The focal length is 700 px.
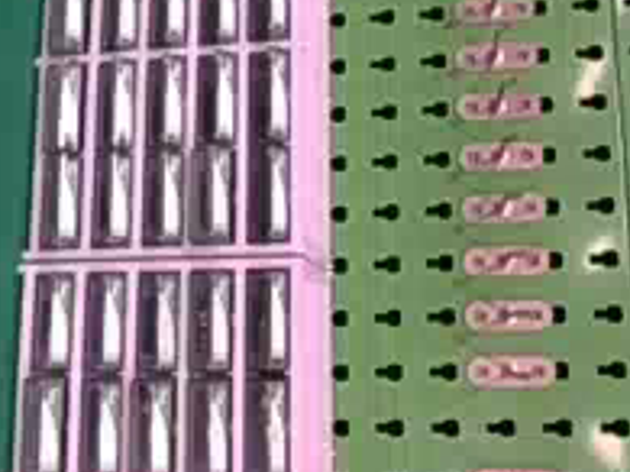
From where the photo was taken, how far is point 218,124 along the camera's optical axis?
54.3 cm

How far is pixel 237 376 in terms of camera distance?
0.51 metres

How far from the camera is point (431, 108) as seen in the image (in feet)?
2.25

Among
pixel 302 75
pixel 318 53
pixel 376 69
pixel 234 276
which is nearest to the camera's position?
pixel 234 276

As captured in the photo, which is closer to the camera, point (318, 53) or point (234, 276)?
point (234, 276)

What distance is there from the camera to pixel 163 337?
517 millimetres

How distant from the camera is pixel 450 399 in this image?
62.7 cm

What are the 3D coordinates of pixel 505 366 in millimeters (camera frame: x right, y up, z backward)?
(171, -117, -620)

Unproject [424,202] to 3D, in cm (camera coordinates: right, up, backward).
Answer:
(10.4, 3.2, -65.6)

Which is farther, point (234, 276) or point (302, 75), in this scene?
point (302, 75)

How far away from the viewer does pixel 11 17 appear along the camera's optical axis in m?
0.54

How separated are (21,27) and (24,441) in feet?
1.04

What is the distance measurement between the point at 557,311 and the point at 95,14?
1.581ft

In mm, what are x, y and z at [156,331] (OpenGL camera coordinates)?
(-115, -70, -521)

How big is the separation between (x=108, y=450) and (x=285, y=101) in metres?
0.29

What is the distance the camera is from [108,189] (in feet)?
1.81

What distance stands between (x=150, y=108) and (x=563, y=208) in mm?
375

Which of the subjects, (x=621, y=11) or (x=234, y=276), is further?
(x=621, y=11)

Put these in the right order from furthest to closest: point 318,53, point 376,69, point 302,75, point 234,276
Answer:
point 376,69
point 318,53
point 302,75
point 234,276

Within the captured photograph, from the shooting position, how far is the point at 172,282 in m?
0.52

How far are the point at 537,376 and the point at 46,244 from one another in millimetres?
427

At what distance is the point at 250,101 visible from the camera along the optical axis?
544 mm

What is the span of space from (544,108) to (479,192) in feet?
0.36
